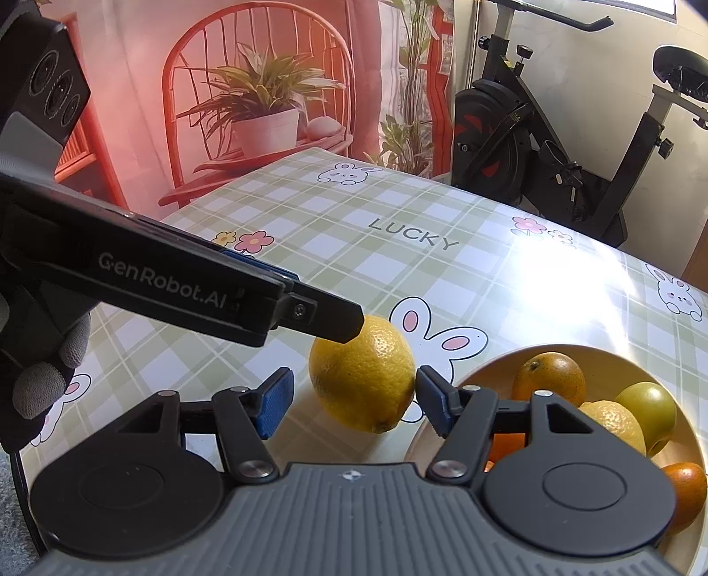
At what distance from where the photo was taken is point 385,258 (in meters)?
0.290

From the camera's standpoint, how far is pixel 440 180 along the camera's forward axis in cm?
111.2

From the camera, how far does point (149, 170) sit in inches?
19.61

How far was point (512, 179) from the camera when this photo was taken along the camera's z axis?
963 mm

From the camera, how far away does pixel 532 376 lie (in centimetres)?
14.6

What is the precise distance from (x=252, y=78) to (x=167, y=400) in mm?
629

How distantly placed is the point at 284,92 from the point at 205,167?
8.46 inches

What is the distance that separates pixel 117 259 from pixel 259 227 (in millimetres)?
291

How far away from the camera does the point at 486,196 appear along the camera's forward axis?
109.6cm

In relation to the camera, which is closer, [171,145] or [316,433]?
[316,433]

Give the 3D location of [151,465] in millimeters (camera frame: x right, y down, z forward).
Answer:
(-40, 35, 51)

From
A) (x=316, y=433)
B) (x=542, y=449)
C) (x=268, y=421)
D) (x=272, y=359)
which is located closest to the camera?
(x=542, y=449)

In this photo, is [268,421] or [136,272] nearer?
[136,272]

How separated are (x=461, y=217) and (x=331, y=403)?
276 millimetres

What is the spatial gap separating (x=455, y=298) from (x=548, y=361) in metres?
0.107

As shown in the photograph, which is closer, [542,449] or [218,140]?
[542,449]

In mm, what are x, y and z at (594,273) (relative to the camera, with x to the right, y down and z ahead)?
(234, -19, 256)

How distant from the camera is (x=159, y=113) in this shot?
453 millimetres

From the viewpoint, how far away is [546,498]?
0.043m

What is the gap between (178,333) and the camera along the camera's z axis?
0.778 ft

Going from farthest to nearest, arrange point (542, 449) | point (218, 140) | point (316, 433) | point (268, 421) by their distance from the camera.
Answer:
point (218, 140) → point (316, 433) → point (268, 421) → point (542, 449)

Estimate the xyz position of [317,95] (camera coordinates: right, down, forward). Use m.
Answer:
(-0.072, -0.407, 0.594)

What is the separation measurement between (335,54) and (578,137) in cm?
94.8
